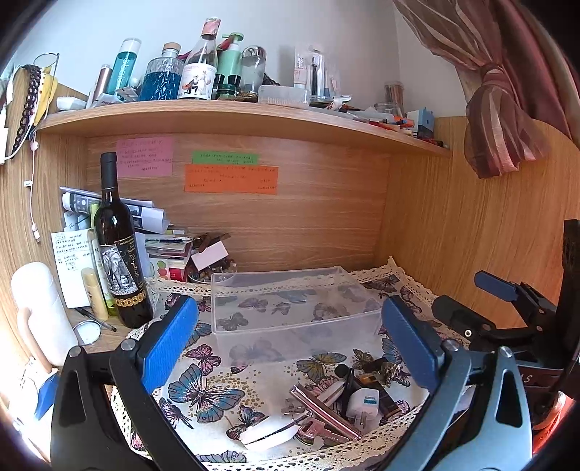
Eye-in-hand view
For this photo, is the point at (261,392) or the point at (454,195) closer to the camera?
the point at (261,392)
Camera-wise, the point at (143,109) or the point at (462,312), which is closer?
the point at (462,312)
Give the depth of the point at (204,101) relative to the camera. [cm]
21.7cm
how far away is the point at (446,240) from the camera in this shot
[cm]
39.5cm
